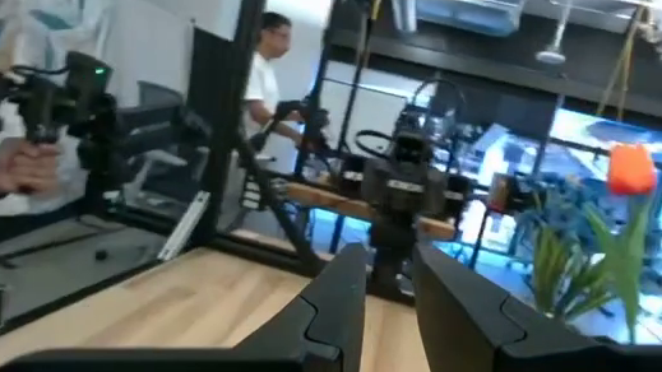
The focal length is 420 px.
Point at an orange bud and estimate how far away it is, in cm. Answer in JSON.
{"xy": [632, 173], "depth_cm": 33.6}
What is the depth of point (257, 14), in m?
0.770
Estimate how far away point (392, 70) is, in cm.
457.4
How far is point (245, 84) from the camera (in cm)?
79.4
